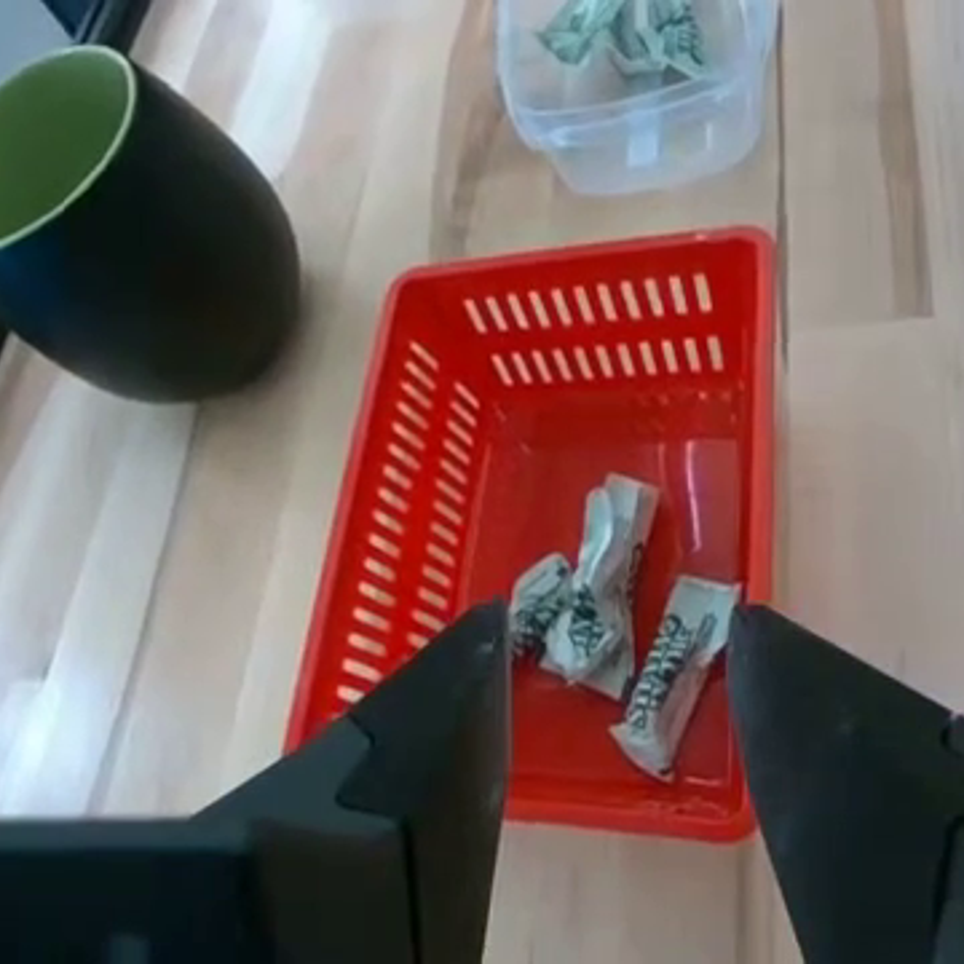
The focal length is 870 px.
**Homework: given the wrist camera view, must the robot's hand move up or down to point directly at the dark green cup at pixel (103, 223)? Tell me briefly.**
Should be up.

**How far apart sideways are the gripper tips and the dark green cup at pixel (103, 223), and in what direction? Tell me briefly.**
Approximately 143 mm left.

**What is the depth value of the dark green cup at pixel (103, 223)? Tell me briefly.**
It's 258 mm away.

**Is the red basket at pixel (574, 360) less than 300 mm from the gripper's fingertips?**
Yes

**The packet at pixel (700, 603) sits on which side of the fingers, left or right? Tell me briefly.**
I'm going with right.

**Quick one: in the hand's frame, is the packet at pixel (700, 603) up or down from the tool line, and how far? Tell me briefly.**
It's 54 mm down in the gripper's frame.

